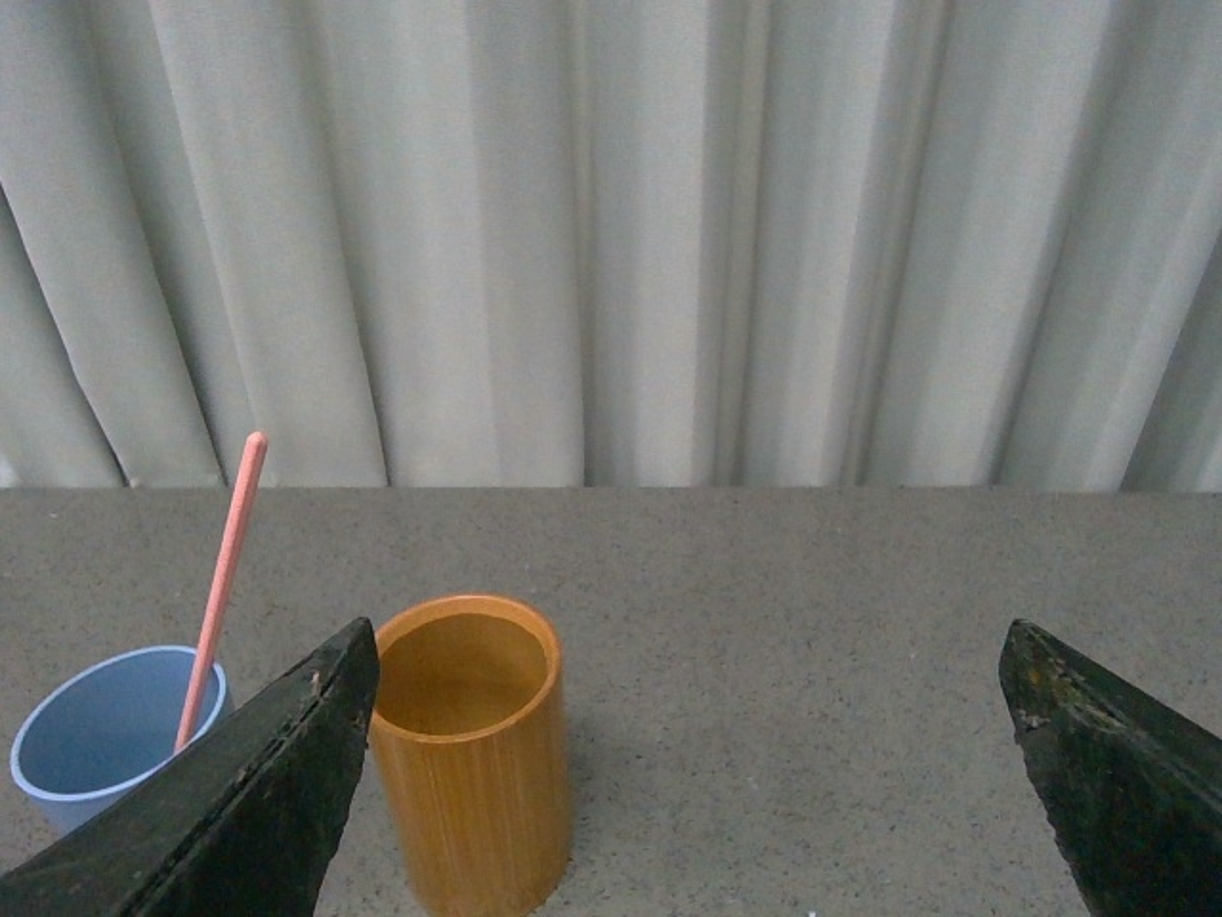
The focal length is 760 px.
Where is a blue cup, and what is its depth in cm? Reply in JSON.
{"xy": [105, 726], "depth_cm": 34.4}
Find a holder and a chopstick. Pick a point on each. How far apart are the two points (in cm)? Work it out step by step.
Holder: pixel (468, 751), depth ~ 28.0 cm
Chopstick: pixel (222, 587), depth ~ 31.0 cm
Gap in the image plane ~ 12.0 cm
Depth gap = 31.0 - 28.0 = 3.0 cm
Distance = sqrt(gap in the image plane**2 + depth gap**2) = sqrt(12.0**2 + 3.0**2) = 12.4 cm
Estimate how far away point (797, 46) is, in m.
0.520
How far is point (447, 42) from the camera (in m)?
0.477
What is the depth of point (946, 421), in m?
0.647
